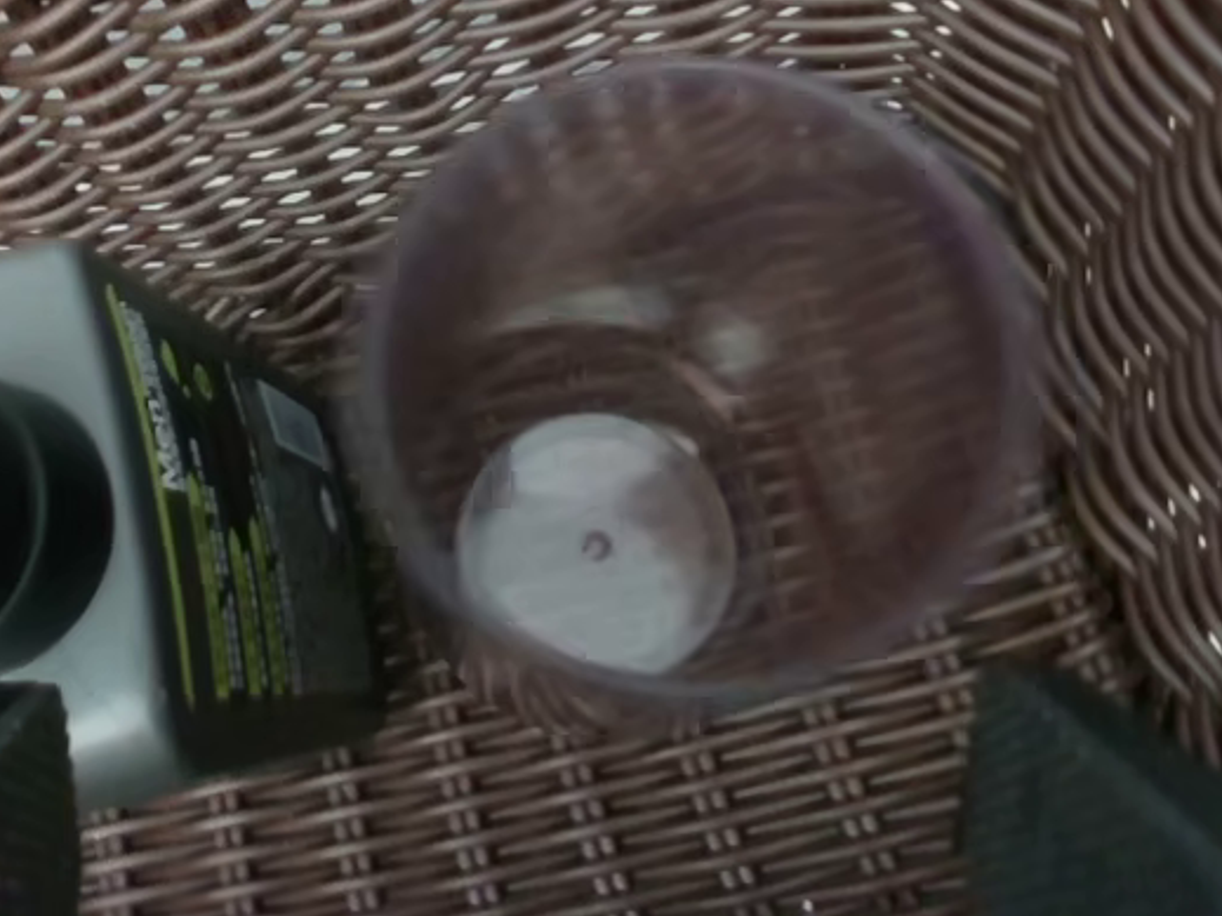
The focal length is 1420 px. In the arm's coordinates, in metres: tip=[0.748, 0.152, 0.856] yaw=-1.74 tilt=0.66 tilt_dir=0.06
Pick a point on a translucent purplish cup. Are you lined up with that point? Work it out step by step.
Translucent purplish cup: pixel (698, 385)
Spot straight below the gripper: (636, 708)
Error right in the image ≈ 0.014 m
Error up in the image ≈ 0.055 m
Image right, in the arm's axes = (cos(yaw), sin(yaw)) = (cos(-1.74), sin(-1.74)) = (-0.168, -0.986)
Image up, in the arm's axes = (-sin(yaw), cos(yaw)) = (0.986, -0.168)
Move = error right · image right + error up · image up = 0.014 · (-0.168, -0.986) + 0.055 · (0.986, -0.168) = (0.052, -0.023) m
Target = tip + move = (0.748, 0.152) + (0.052, -0.023) = (0.800, 0.129) m
Distance to move = √(0.052² + (-0.023)²) = 0.057 m
Lined up (within 0.02 m)? 0.057 ≥ 0.02, so no
